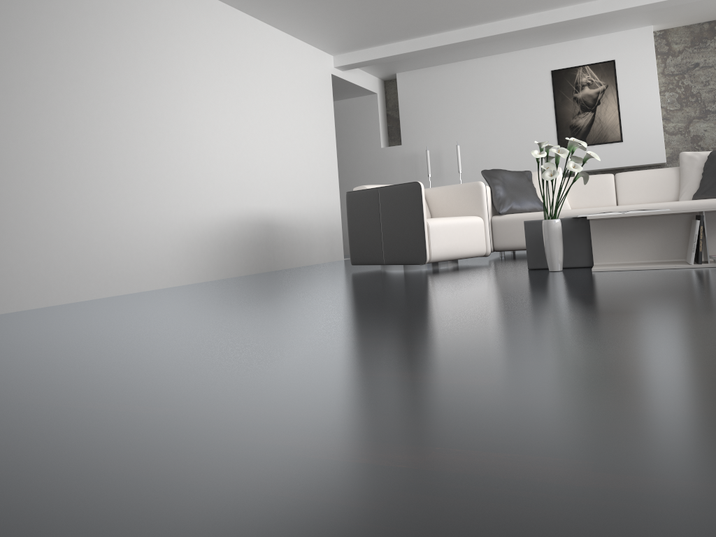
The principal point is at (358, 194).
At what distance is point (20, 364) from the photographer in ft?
5.96

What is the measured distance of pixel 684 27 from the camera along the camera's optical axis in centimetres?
736

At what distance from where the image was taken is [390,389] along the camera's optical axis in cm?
124

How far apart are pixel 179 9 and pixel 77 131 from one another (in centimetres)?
155

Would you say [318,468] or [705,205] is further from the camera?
[705,205]

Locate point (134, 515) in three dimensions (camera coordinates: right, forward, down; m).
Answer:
(-0.27, 0.74, 0.38)

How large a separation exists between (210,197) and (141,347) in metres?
3.32

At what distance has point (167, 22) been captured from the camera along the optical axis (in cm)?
494

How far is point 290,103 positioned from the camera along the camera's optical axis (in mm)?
6562

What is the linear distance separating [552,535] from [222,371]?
3.43 ft

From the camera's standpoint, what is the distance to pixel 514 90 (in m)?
7.94

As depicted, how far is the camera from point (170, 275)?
4.72 meters

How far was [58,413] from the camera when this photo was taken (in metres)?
1.23

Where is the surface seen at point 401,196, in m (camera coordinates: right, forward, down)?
(0.33, 4.63, 0.02)

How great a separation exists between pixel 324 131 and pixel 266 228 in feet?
5.67

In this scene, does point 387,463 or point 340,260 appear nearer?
point 387,463

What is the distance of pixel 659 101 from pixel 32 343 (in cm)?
705

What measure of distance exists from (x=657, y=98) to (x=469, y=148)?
2302 mm

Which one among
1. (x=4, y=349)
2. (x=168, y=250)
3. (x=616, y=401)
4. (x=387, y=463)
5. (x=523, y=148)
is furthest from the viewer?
(x=523, y=148)

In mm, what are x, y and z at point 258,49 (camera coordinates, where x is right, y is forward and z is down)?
(-987, 6097, -1432)

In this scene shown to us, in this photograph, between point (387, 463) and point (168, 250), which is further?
point (168, 250)

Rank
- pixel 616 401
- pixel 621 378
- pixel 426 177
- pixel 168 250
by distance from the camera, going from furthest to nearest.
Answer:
pixel 426 177, pixel 168 250, pixel 621 378, pixel 616 401

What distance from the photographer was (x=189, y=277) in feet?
16.1
